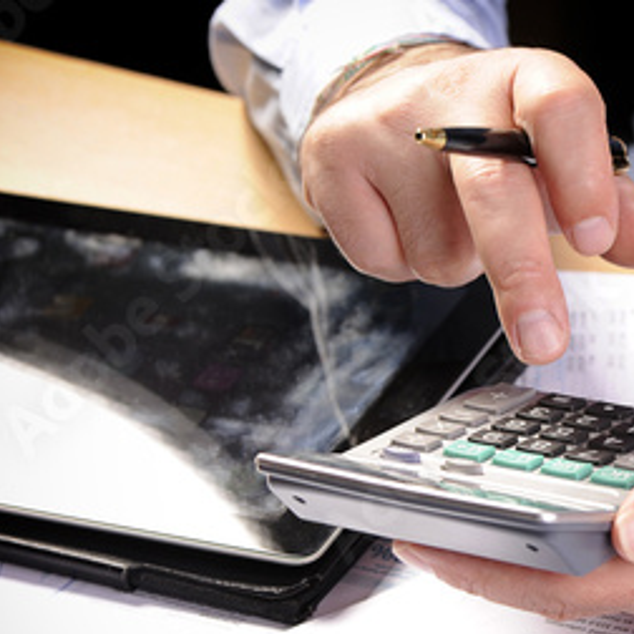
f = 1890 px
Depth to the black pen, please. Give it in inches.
22.9 in.
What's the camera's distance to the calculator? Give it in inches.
21.1 in.
